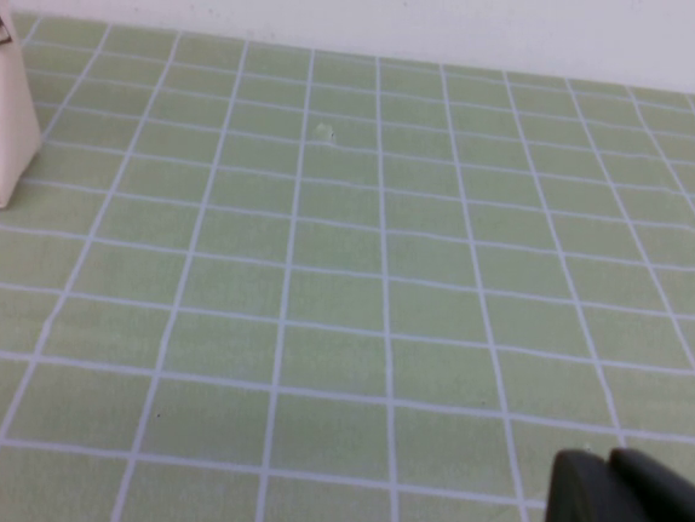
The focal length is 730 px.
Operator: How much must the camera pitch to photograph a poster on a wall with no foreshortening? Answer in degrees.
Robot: 39
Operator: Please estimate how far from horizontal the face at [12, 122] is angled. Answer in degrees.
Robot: 88
